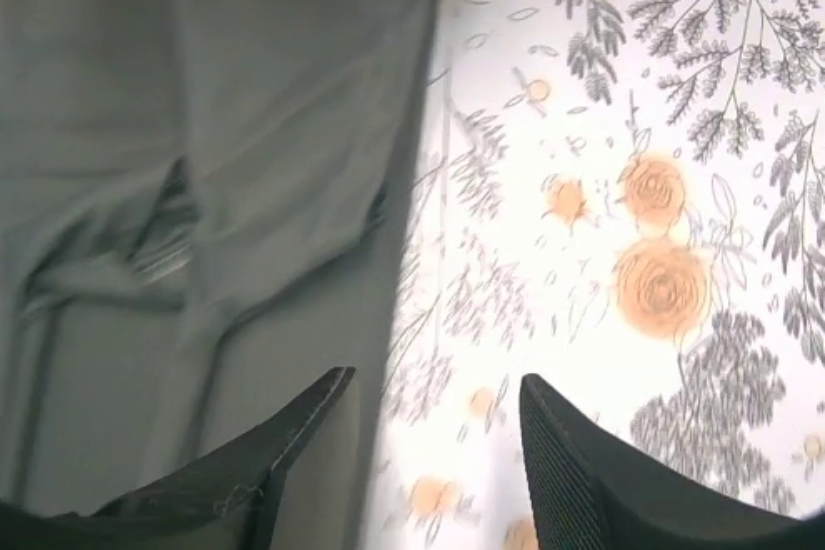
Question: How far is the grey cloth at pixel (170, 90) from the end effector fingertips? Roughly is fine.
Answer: 0.19 meters

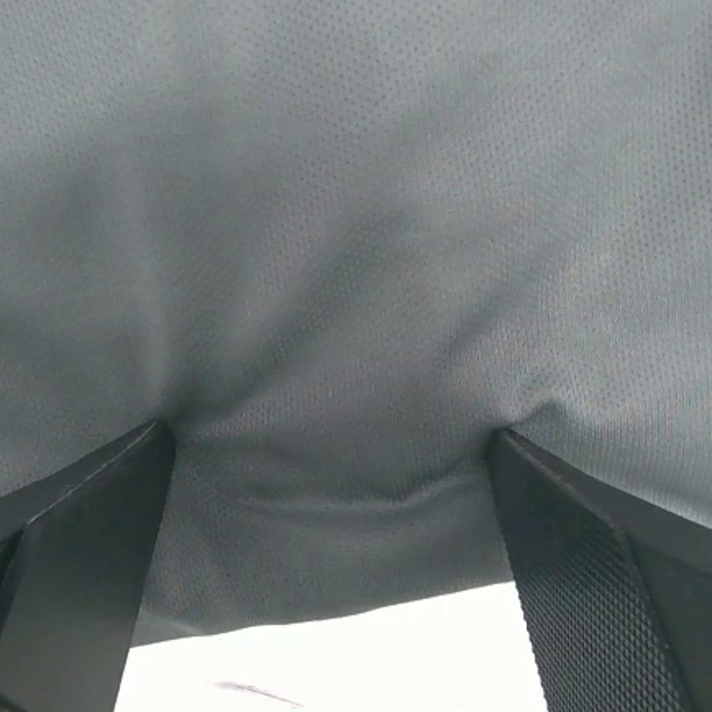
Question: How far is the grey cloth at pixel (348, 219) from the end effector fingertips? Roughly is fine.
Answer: 0.05 meters

